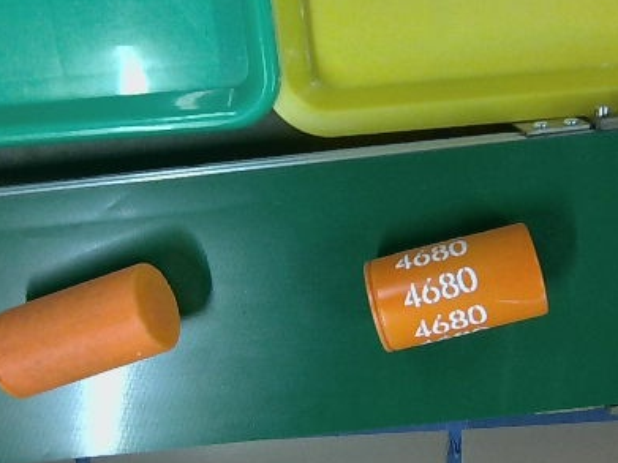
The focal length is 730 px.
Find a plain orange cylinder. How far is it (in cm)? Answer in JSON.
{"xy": [111, 321], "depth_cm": 35.2}
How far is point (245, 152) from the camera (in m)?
0.43
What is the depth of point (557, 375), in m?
0.40
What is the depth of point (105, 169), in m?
0.43
